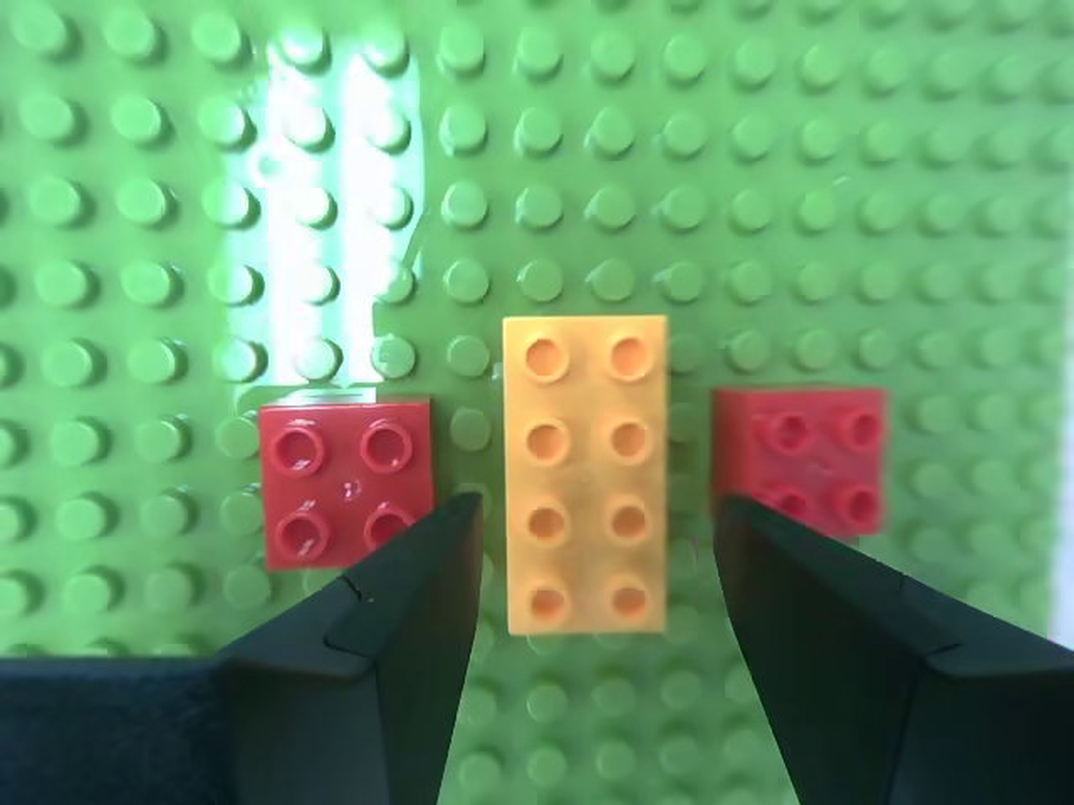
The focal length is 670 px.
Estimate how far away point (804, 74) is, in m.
0.146
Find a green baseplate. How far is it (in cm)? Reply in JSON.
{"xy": [841, 168], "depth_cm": 15.0}
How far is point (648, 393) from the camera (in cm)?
12.7
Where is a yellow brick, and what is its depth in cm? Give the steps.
Pixel: (586, 473)
Edges: (584, 316), (584, 633)
Size in pixels = 633 - 316 = 317 px
True size ≈ 6.2 cm
Depth = focal length × true size / size in pixels = 670 × 6.2 / 317 = 13.1 cm
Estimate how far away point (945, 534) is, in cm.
16.4
